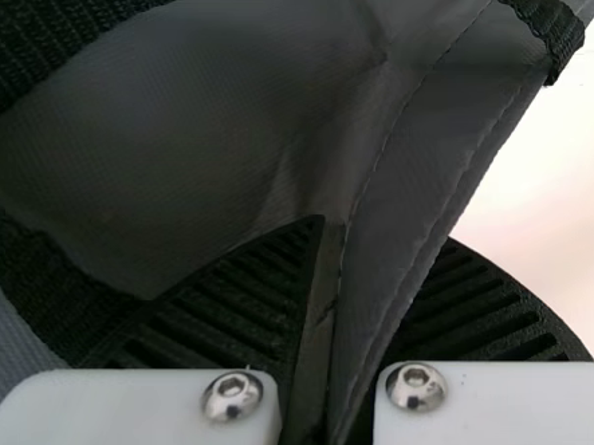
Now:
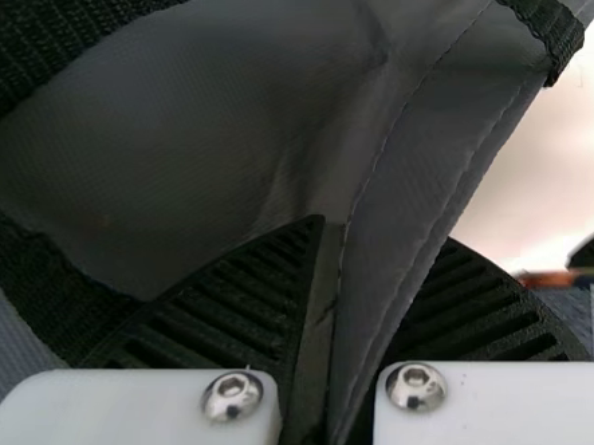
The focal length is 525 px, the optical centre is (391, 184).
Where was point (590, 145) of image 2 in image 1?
[590, 144]
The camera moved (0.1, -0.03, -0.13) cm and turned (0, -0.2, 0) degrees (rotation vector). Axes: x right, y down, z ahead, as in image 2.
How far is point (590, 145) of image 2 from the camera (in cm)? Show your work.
Match in image 1: (590, 144)
Lens distortion: small
Without the rotation = (590, 144) rotated by (0, 0.2, 0) degrees = (592, 144)
Disparity in x = 592 - 590 = 2 px, too small to triangulate
Depth by eye: about 42.4 cm
